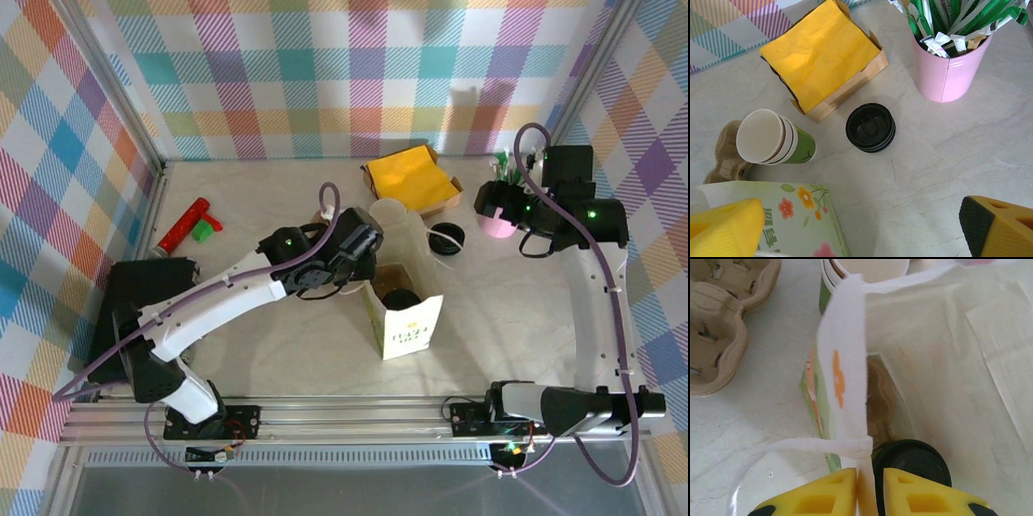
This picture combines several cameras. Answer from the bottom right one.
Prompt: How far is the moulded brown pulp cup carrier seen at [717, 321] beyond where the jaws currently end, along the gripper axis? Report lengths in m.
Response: About 0.204 meters along the axis.

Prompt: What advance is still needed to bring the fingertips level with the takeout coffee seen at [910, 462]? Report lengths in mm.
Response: About 100 millimeters along the axis.

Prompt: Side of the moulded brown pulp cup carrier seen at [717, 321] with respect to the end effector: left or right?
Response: left

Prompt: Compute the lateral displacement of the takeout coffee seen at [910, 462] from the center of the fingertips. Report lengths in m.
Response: 0.039 meters right.

